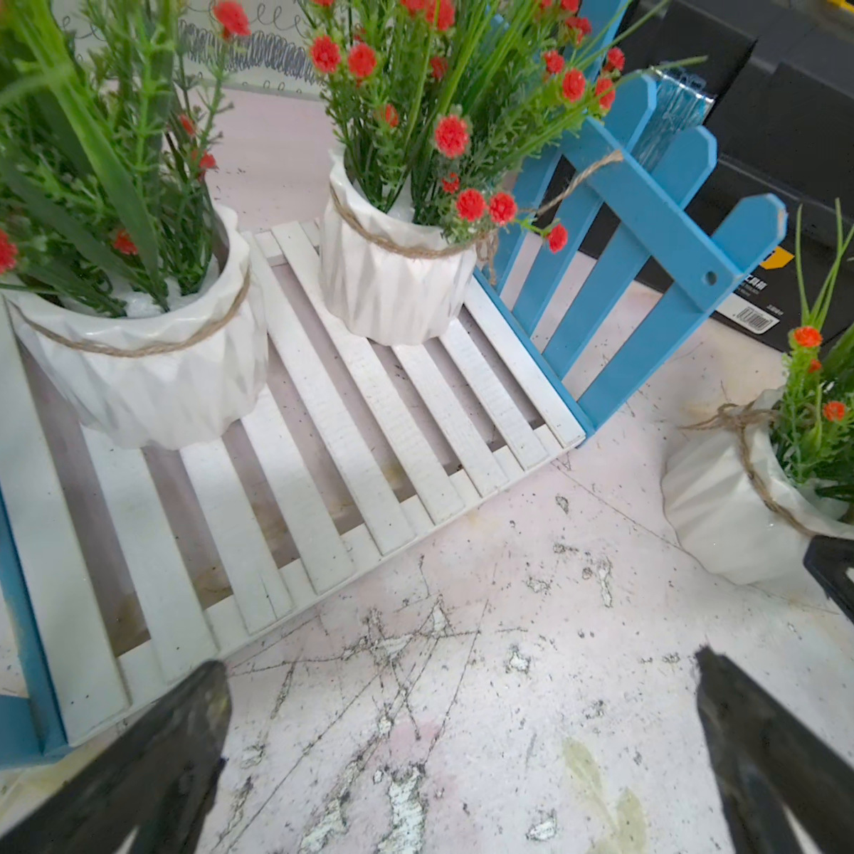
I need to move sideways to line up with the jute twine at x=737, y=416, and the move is 15.2 cm to the right.
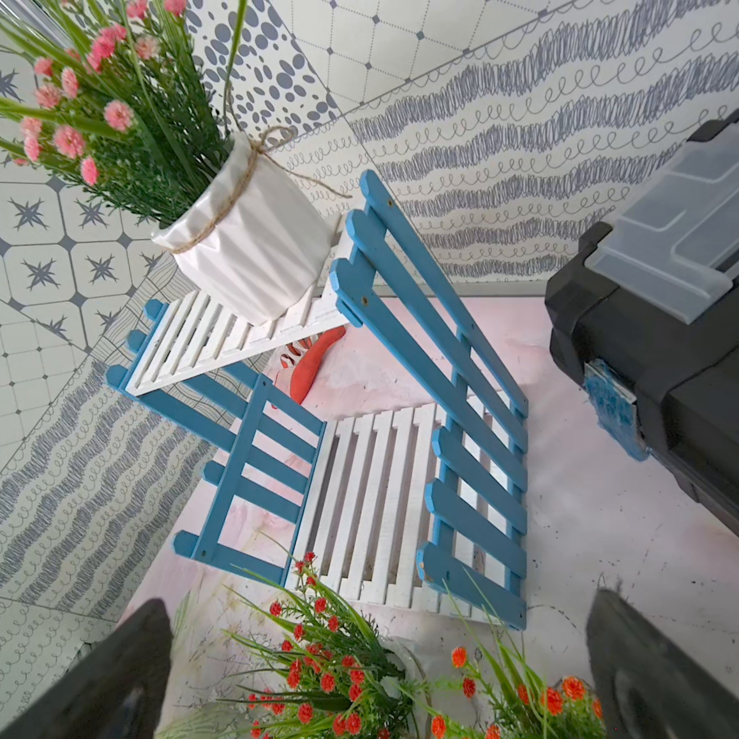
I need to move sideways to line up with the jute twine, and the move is 7.1 cm to the left.
